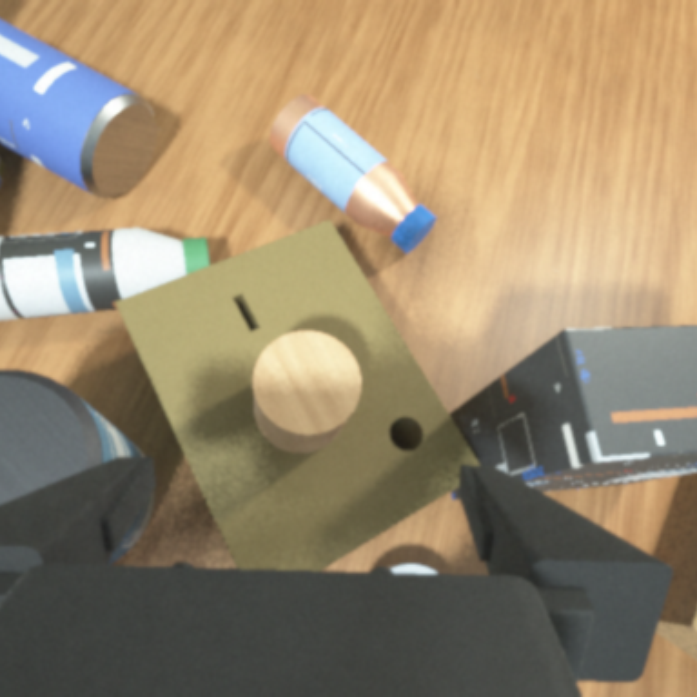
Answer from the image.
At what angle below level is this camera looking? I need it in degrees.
67 degrees.

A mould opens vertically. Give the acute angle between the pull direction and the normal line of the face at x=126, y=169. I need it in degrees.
90 degrees.

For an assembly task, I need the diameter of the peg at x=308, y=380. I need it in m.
0.043 m.

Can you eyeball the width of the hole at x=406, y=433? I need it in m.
0.017 m.

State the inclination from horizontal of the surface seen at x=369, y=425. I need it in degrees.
0 degrees.

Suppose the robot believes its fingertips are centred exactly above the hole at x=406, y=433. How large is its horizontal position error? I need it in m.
0.063 m.

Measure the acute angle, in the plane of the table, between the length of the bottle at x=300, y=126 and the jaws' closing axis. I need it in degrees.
42 degrees.

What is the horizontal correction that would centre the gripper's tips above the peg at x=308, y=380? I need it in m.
0.043 m.

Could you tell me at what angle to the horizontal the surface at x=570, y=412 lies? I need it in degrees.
90 degrees.

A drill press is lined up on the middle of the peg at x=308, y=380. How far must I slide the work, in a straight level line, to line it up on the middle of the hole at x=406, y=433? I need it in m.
0.052 m.

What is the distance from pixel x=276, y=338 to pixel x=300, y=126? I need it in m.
0.161 m.

